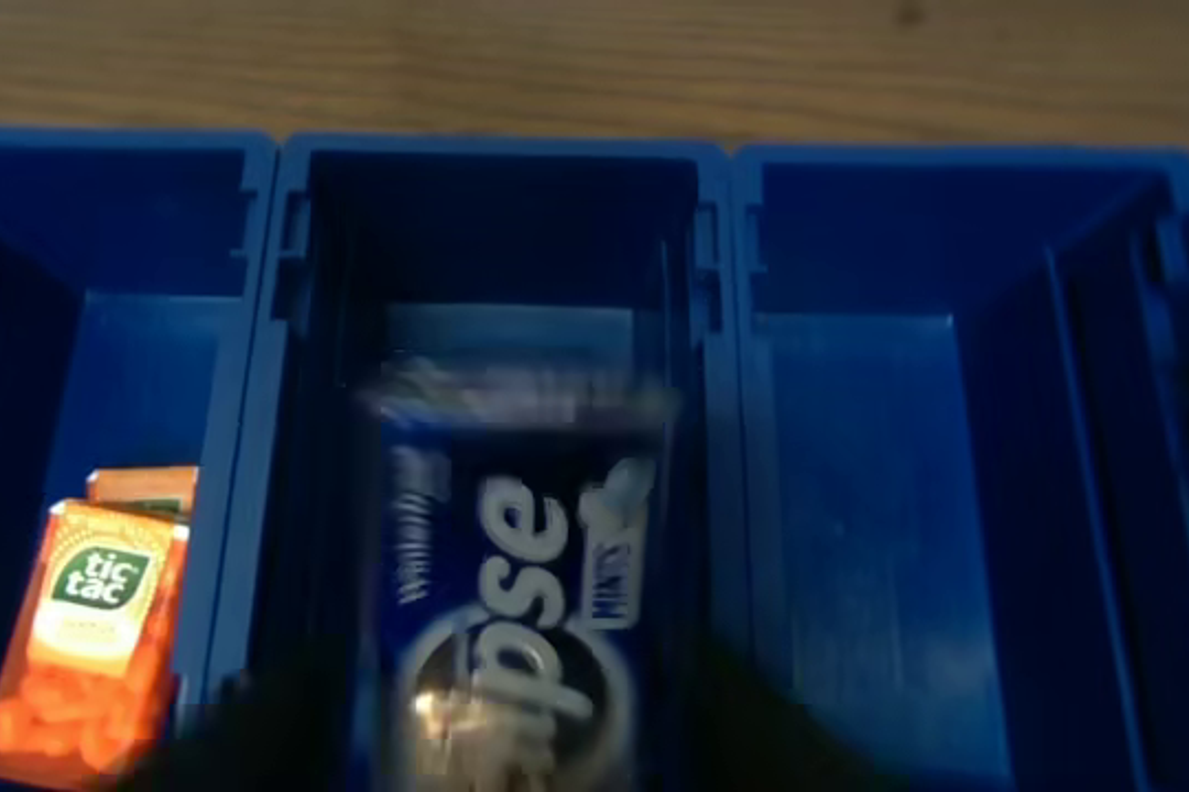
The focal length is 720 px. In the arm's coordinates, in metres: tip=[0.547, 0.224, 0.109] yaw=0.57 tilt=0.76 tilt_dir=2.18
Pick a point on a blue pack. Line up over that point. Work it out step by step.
Blue pack: at (511, 595)
Where the gripper would land: (519, 624)
Offset right in the picture ≈ 0.000 m
Offset up in the picture ≈ 0.004 m
Picture right, in the arm's axes = (cos(yaw), sin(yaw)) = (cos(0.57), sin(0.57)) = (0.842, 0.540)
Picture up, in the arm's axes = (-sin(yaw), cos(yaw)) = (-0.540, 0.842)
Move = offset right * picture right + offset up * picture up = 0.000 * (0.842, 0.540) + 0.004 * (-0.540, 0.842) = (-0.002, 0.003) m
New position = tip + move = (0.547, 0.224) + (-0.002, 0.003) = (0.545, 0.227) m
Distance to move = sqrt((-0.002)^2 + 0.003^2) = 0.004 m
Lined up to begin with (within 0.02 m)? 0.004 < 0.02, so yes
